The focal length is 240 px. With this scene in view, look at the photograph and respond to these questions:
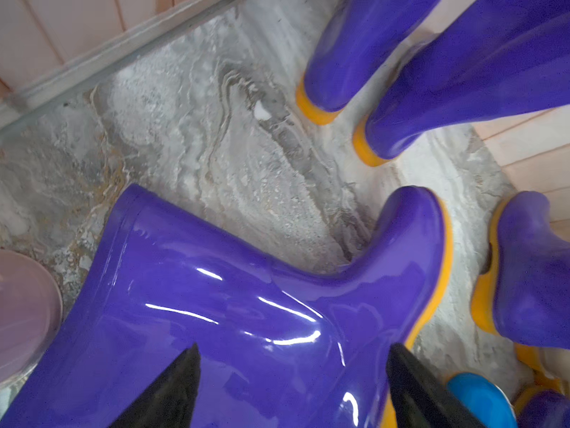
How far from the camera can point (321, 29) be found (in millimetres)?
315

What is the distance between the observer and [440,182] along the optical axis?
349 mm

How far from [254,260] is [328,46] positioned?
183 millimetres

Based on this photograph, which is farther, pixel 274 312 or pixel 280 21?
pixel 280 21

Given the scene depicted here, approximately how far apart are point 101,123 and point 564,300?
480 millimetres

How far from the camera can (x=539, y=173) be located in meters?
0.41

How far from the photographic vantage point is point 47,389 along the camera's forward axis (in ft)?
0.50

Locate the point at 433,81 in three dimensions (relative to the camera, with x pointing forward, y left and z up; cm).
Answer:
(23.1, -14.6, 12.1)

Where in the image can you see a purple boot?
(217, 296)

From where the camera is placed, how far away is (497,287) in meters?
0.31

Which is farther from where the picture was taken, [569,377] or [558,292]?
[569,377]

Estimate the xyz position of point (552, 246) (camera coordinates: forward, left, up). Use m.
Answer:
(0.290, -0.340, -0.039)

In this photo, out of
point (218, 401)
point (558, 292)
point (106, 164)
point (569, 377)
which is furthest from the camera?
point (569, 377)

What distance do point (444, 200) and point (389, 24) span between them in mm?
261

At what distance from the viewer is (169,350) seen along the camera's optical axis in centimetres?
17.6

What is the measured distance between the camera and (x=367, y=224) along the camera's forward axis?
288 millimetres

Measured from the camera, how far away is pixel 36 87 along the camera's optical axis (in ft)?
0.65

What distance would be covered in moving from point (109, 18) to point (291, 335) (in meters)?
0.30
